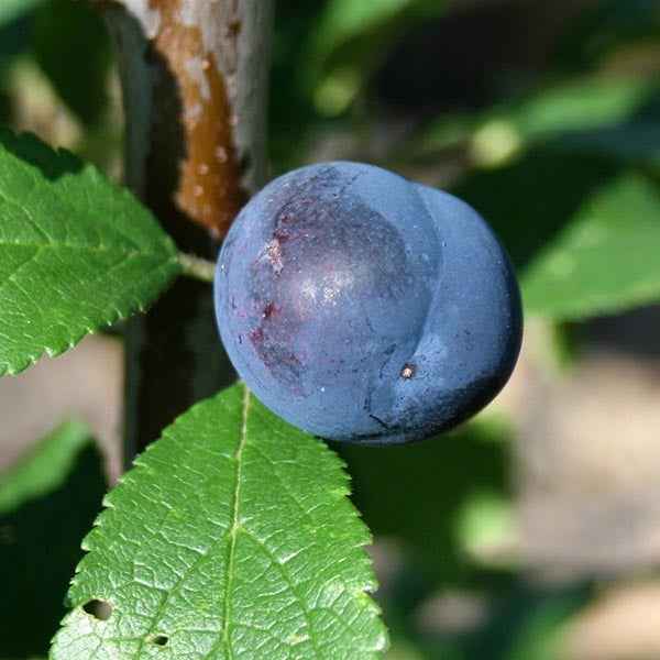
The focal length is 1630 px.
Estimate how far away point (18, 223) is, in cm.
13.7
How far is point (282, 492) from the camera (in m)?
0.135
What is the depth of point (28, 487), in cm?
18.7
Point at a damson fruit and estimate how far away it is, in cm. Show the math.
Location: (367, 305)
Opposite edges: (224, 243), (513, 366)
Apparent size = sqrt((513 - 224)^2 + (366 - 243)^2) = 314 px
Real size ≈ 2.5 cm
Distance from the camera = focal length * real size / apparent size = 1630 * 2.5 / 314 = 13.0 cm
